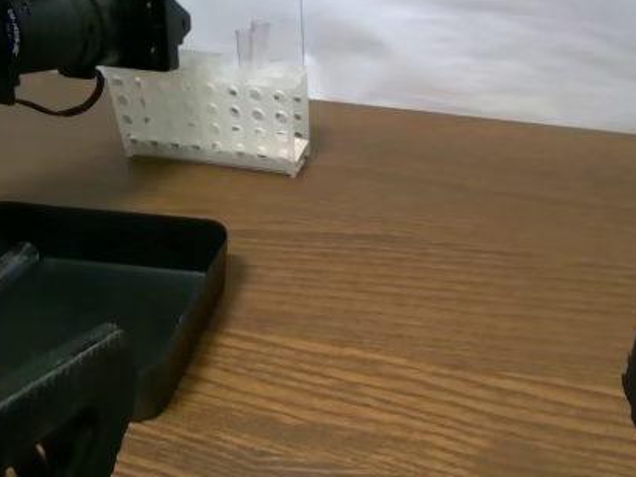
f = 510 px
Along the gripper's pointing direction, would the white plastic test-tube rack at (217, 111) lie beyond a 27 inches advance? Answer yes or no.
no
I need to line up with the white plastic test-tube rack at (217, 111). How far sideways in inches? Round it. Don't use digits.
left six inches
